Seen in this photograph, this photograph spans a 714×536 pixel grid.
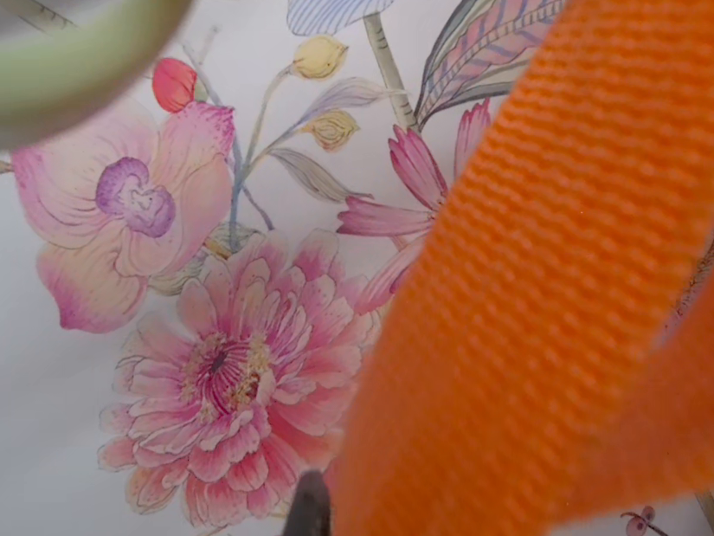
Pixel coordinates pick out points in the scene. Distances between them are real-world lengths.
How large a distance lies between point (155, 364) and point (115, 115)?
0.304ft

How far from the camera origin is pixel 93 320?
0.226m

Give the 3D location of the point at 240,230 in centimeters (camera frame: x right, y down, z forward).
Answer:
(-4.8, -1.5, 23.6)

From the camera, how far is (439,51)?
0.246m

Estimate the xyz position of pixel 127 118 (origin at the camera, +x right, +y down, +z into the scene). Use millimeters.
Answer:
(-88, -54, 214)

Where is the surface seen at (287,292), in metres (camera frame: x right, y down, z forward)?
(-0.030, 0.008, 0.247)

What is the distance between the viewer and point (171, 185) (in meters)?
0.224

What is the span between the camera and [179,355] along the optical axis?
0.238m

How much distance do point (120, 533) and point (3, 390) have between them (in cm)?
7.2

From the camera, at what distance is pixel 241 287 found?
241 millimetres

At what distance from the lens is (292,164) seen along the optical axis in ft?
0.777

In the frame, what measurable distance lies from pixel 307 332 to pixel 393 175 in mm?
73

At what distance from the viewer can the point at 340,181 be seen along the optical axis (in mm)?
245

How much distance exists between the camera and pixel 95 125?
0.691ft

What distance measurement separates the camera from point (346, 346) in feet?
0.856

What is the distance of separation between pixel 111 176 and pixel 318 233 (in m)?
0.085

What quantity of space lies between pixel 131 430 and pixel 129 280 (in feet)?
0.185

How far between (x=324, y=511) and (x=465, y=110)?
201 mm
